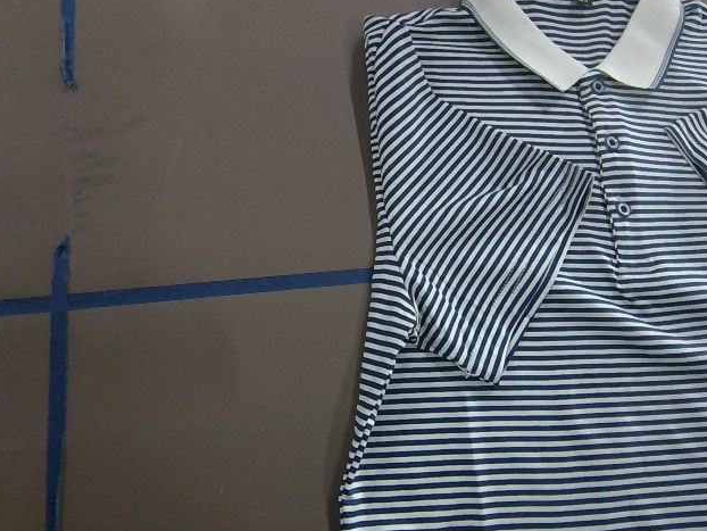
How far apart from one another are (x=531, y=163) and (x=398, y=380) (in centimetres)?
18.1

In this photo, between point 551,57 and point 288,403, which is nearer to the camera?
point 288,403

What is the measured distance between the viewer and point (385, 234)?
35.6 centimetres

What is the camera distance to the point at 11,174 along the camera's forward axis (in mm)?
339

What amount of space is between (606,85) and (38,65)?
0.415m

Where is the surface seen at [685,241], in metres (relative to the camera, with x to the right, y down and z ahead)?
(0.239, -0.017, 0.376)

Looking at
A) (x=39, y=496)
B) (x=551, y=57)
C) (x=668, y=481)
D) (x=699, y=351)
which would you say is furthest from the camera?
(x=551, y=57)

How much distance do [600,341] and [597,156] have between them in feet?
0.453

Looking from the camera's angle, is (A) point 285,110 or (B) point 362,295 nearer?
(B) point 362,295

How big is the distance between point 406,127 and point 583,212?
0.454ft

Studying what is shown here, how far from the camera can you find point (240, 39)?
1.264 ft

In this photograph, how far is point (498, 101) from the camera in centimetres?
39.4

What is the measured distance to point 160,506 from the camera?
0.298 meters

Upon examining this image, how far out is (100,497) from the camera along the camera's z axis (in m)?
0.296

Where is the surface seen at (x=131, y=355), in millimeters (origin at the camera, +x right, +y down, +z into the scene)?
(-134, 54, 318)

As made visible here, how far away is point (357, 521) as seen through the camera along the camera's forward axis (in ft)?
1.006

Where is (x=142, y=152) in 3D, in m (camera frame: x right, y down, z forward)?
(-0.140, -0.075, 0.353)

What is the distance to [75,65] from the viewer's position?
1.196ft

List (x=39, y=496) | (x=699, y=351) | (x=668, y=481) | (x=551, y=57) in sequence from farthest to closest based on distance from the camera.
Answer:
1. (x=551, y=57)
2. (x=699, y=351)
3. (x=668, y=481)
4. (x=39, y=496)

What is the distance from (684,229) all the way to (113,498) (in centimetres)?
41.5

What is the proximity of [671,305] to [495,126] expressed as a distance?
17.6 cm

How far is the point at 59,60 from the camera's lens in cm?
36.4

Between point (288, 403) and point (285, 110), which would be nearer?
point (288, 403)
